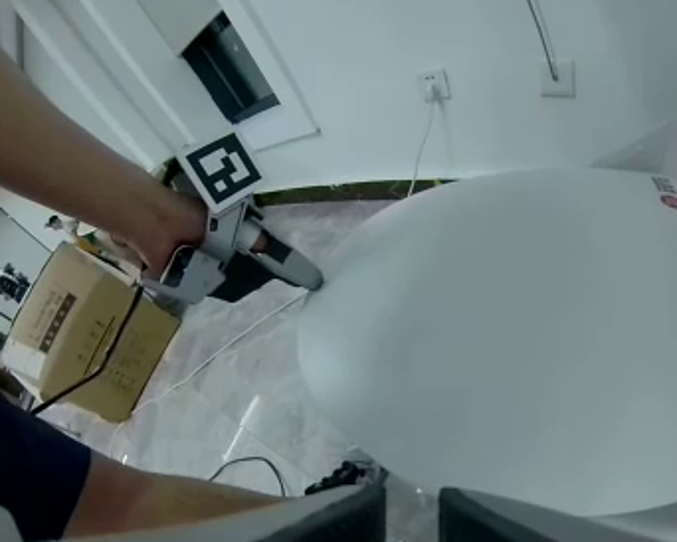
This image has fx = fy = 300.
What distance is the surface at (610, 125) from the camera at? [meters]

0.566

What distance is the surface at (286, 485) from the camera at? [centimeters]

67.5

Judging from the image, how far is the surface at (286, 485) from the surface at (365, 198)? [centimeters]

114.9

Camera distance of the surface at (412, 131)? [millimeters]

992

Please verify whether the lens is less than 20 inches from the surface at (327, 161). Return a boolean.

false

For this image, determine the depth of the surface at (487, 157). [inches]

34.8

